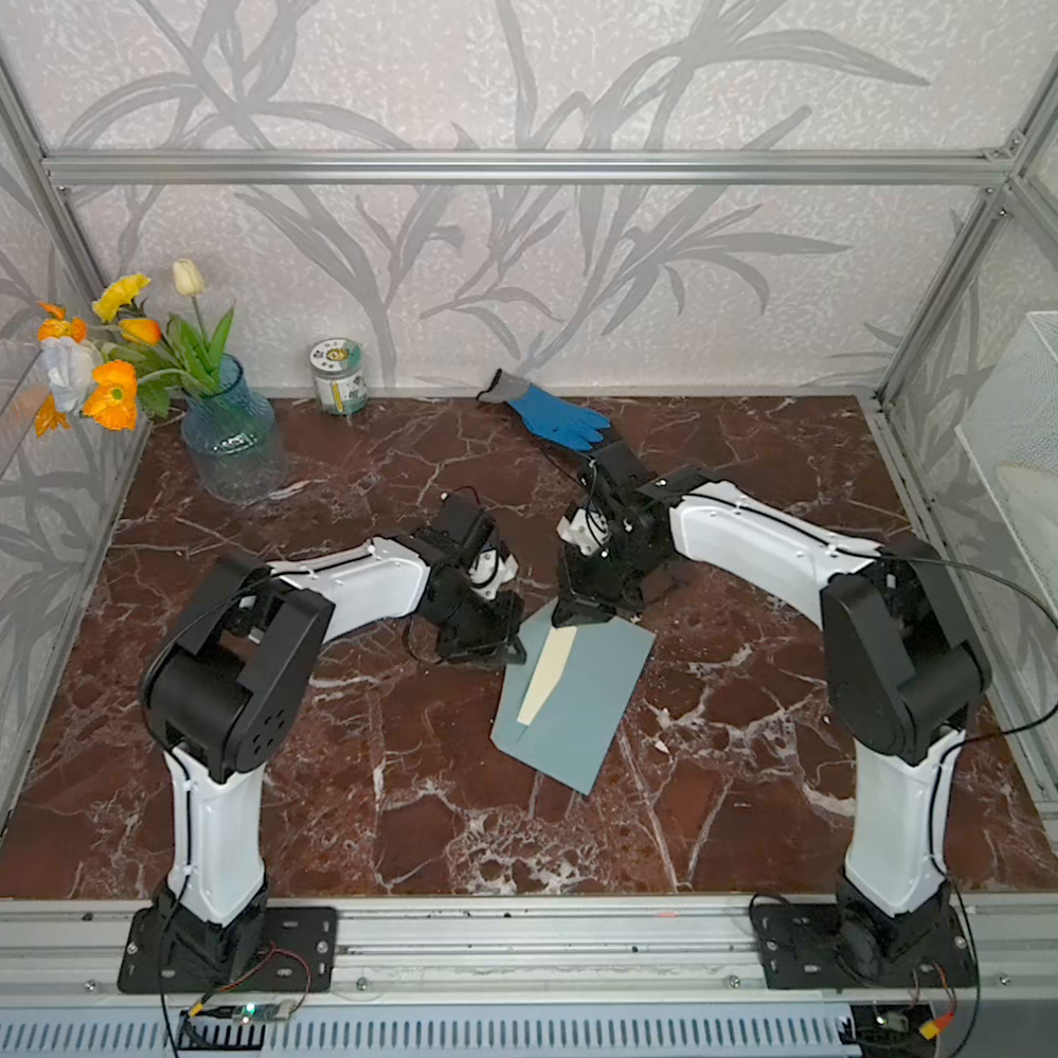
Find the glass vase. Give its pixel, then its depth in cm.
(231, 434), 101.5 cm
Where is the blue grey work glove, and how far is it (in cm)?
(547, 415), 117.6 cm
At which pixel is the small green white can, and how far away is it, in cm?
(340, 380), 115.8 cm
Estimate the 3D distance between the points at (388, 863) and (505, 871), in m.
0.12
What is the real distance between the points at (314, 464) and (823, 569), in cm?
77.2
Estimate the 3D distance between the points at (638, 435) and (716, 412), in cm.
13.4
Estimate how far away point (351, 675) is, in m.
0.94
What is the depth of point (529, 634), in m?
0.95
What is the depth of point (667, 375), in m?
1.26
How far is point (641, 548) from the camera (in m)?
0.73
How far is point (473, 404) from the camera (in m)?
1.23
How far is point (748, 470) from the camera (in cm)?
114.5
